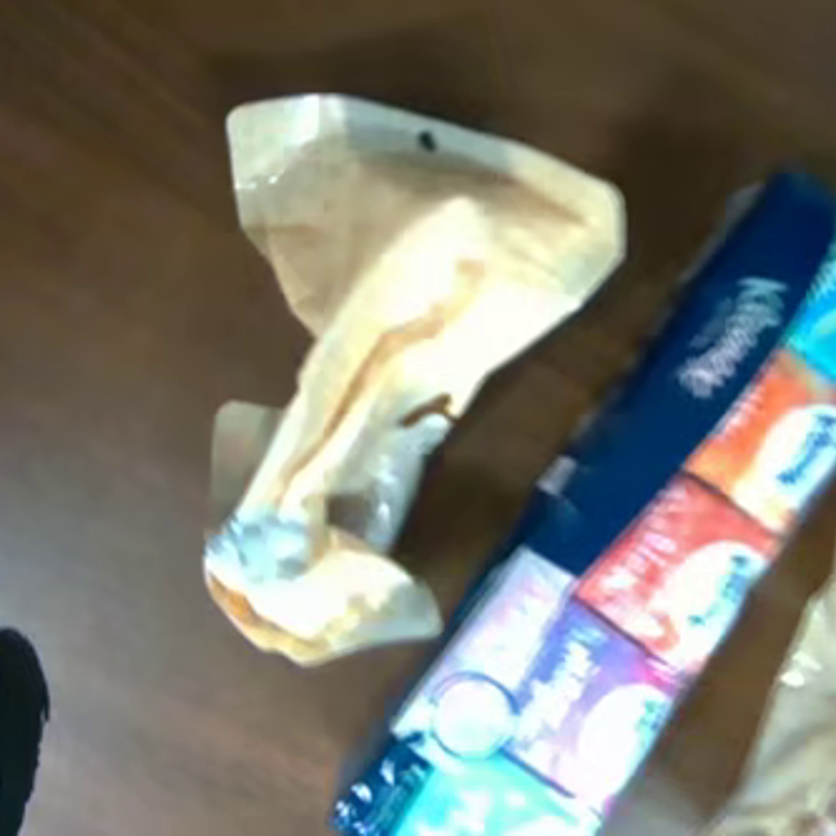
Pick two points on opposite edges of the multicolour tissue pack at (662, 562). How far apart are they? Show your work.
Actual span ≈ 7.6 cm
Edges: (543, 481), (736, 612)
Span in the image = √((736 − 543)² + (612 − 481)²) = 233 px
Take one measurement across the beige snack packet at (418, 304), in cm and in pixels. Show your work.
Actual span ≈ 17.6 cm
Edges: (399, 639), (429, 118)
Span in the image = √((429 − 399)² + (639 − 118)²) = 522 px
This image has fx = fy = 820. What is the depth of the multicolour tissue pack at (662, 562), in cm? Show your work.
Distance = focal length × actual span / span in the image = 820 × 7.6 / 233 = 26.7 cm
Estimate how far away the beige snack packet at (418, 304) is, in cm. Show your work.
Distance = focal length × actual span / span in the image = 820 × 17.6 / 522 = 27.6 cm
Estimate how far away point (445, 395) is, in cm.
28.7
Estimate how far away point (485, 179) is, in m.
0.268
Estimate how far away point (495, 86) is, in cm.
32.3
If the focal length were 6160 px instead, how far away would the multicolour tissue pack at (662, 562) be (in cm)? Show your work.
Distance = focal length × actual span / span in the image = 6160 × 7.6 / 233 = 200.9 cm
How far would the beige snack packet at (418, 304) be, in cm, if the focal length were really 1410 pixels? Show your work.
Distance = focal length × actual span / span in the image = 1410 × 17.6 / 522 = 47.5 cm
